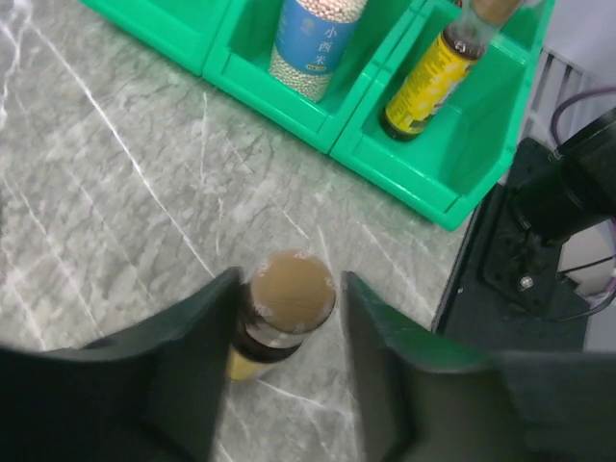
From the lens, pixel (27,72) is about 0.290 m away.
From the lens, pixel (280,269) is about 0.120 m away.
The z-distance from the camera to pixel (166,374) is 0.068 m.
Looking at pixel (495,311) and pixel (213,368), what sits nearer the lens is pixel (213,368).
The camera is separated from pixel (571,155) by 0.278 m.
